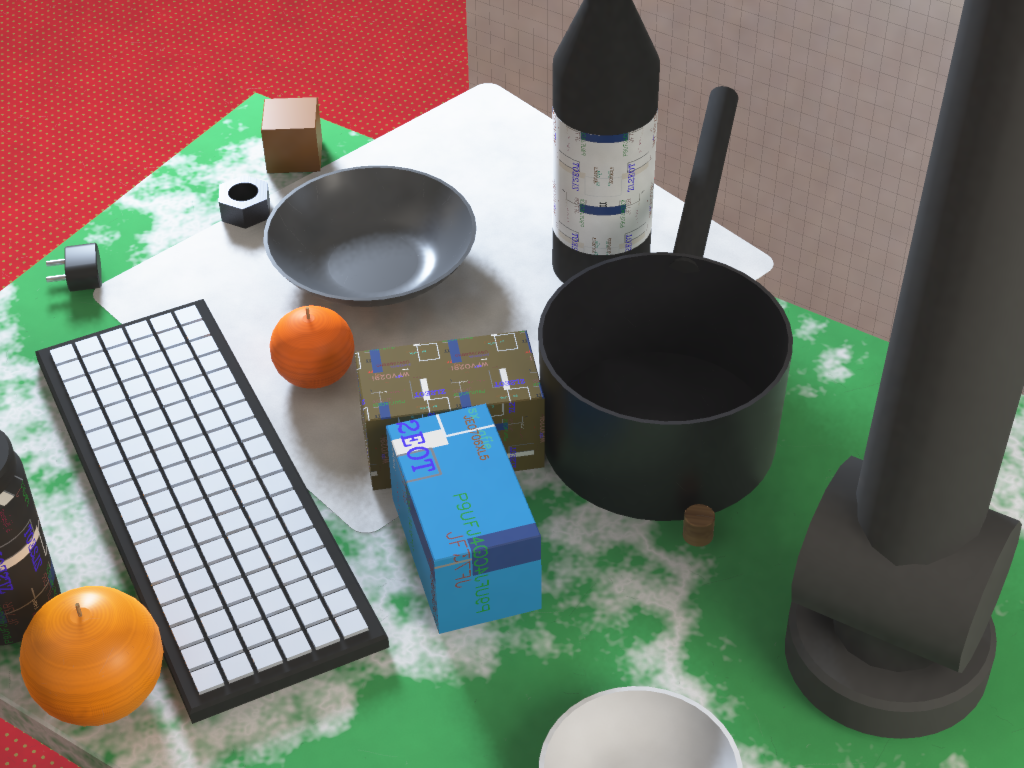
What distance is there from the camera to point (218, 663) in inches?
43.18

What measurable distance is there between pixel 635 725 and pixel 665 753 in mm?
24

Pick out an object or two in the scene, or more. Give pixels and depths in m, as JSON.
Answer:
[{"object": "box", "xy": [464, 518], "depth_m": 1.102}, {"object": "plug", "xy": [79, 267], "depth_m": 1.357}]

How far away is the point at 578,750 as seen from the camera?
105.3 cm

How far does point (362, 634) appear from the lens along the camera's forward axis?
111.1 centimetres

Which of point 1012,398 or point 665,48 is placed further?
point 665,48

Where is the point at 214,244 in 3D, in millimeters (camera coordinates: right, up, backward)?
(-236, 111, -1409)

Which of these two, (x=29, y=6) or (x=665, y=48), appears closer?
(x=665, y=48)

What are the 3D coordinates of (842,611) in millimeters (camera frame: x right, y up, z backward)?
(192, -132, -1030)

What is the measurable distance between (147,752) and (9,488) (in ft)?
0.586

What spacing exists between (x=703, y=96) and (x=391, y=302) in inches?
21.35

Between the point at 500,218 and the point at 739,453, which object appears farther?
the point at 500,218

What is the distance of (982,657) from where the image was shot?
3.499 ft

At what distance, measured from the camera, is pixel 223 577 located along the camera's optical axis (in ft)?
3.747

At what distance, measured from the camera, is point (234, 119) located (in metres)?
1.530

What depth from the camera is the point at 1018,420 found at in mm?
1258

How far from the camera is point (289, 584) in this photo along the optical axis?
1141 mm

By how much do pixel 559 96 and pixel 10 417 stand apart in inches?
17.88
